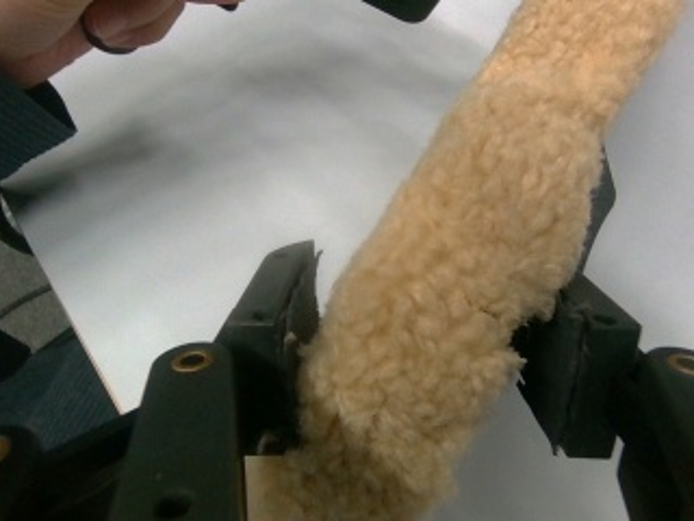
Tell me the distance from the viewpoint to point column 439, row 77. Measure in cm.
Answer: The depth is 25.3 centimeters.
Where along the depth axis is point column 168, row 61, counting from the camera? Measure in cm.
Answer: Depth: 29.9 centimeters.
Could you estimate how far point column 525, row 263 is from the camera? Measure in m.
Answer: The camera is 0.083 meters from point column 525, row 263.
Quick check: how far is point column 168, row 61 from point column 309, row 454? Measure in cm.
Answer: It's about 29.1 centimeters.
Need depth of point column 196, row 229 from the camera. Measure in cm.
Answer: Its depth is about 23.6 centimeters.
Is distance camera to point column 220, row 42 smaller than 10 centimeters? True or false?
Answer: false
